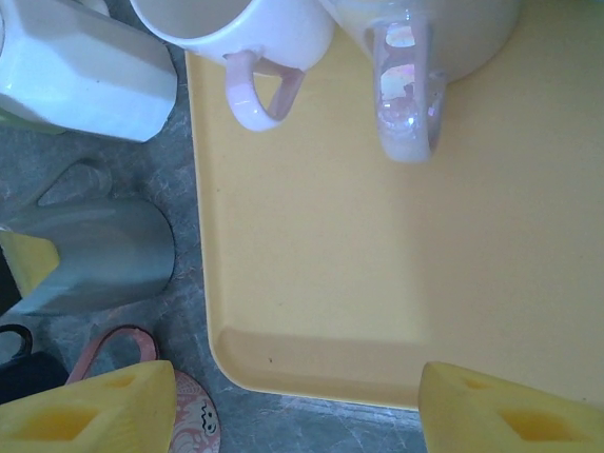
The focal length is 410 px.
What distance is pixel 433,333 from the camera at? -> around 23.6 cm
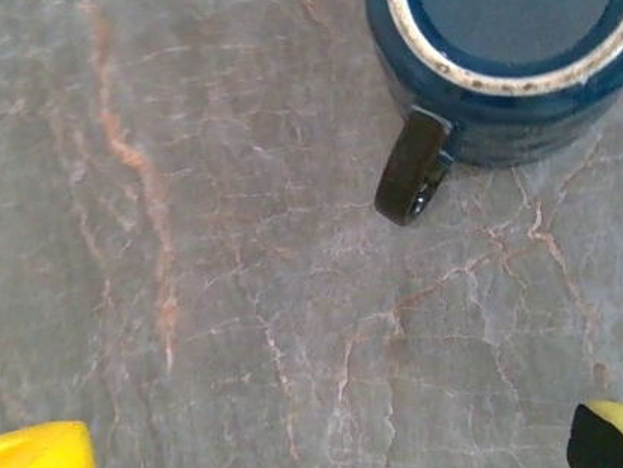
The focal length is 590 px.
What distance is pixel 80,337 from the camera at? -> around 28.0 cm
